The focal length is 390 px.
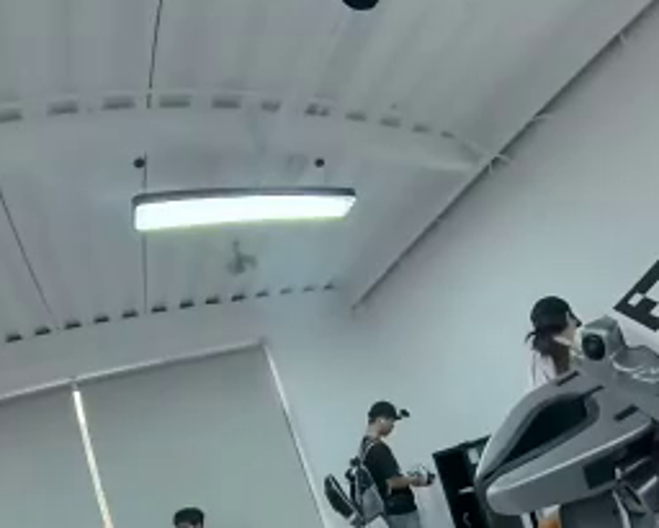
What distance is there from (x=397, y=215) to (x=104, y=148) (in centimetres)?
209.2

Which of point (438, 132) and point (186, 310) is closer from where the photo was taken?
point (438, 132)

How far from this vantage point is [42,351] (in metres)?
2.52

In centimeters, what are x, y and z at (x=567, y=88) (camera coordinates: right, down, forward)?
(136.5, -111.2, 220.3)

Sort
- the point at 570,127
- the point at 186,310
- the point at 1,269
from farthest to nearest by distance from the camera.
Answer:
the point at 186,310 > the point at 570,127 > the point at 1,269

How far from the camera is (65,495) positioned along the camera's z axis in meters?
2.15

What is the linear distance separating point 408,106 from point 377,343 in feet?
6.91

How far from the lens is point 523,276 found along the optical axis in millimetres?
2431

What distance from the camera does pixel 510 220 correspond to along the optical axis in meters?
2.53

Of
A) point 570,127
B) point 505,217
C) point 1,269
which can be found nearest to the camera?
point 1,269

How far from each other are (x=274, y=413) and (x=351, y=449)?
2.471 feet

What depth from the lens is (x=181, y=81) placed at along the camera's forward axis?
63.94 inches

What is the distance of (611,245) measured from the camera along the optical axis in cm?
199.1

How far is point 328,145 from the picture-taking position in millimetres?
2030

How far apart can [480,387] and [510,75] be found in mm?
2010

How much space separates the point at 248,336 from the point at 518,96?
102.83 inches

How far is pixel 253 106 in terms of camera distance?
1.88m

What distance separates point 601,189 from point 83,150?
2522mm

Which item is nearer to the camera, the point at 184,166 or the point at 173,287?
the point at 184,166

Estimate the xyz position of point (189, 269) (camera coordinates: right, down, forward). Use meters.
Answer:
(-0.988, 0.003, 2.735)

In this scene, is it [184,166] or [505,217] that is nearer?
[184,166]

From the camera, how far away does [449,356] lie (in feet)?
9.48

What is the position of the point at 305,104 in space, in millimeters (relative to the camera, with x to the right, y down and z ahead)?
(-111, -782, 1970)
